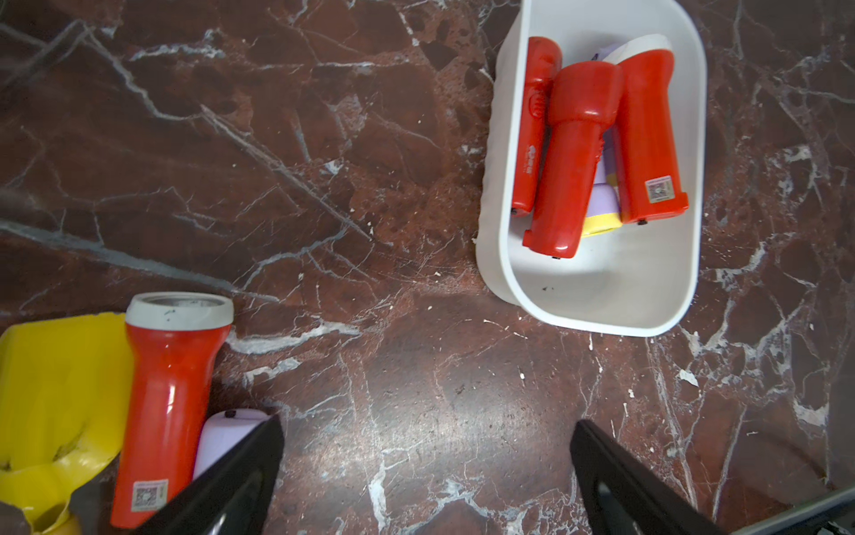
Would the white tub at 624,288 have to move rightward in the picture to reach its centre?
No

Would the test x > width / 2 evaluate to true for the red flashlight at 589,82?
Yes

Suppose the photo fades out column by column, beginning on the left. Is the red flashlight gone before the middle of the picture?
No

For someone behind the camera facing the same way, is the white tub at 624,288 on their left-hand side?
No

